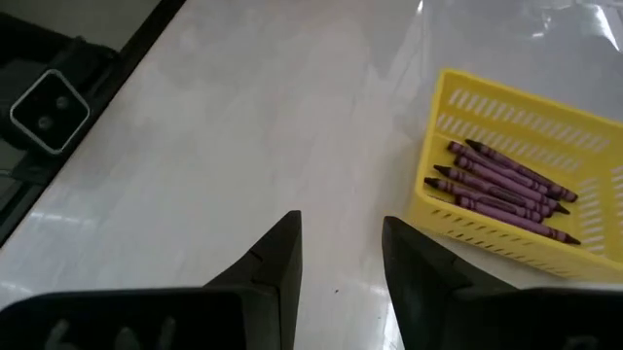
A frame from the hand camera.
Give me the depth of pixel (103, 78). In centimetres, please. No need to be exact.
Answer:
25 cm
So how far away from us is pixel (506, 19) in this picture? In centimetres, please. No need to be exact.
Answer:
37 cm
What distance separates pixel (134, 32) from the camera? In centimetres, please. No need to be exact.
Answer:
29 cm
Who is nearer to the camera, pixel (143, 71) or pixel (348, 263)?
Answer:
pixel (348, 263)
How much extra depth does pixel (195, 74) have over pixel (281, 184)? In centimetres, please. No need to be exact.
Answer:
4 cm
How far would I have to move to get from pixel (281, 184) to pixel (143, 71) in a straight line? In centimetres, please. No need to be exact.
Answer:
16 cm
